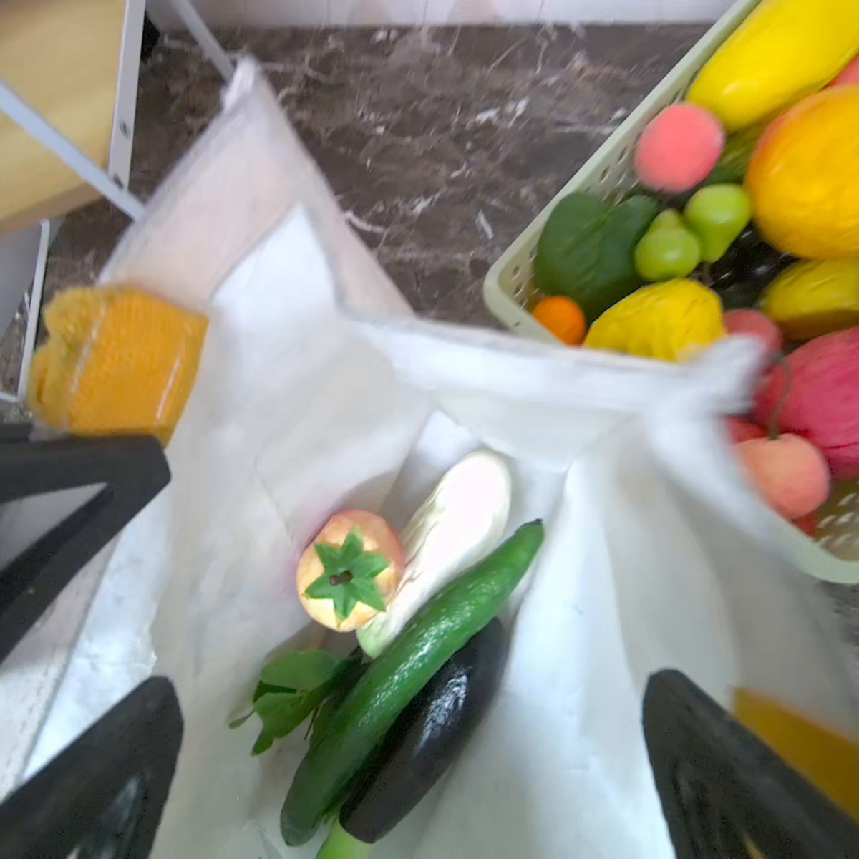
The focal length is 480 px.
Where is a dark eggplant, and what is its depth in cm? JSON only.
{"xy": [425, 736], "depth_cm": 25.4}
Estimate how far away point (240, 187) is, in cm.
13.5
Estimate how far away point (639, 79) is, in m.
0.37
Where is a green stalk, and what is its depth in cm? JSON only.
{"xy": [350, 570], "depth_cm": 23.6}
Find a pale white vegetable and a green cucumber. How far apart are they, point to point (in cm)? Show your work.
Pale white vegetable: at (452, 521), depth ≈ 26.2 cm
Green cucumber: at (411, 670), depth ≈ 24.9 cm
Offset in the image plane ≈ 7.3 cm
Depth offset = 26.2 − 24.9 = 1.3 cm
Distance = √(offset in the image plane² + depth offset²) = √(7.3² + 1.3²) = 7.4 cm
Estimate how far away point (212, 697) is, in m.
0.23
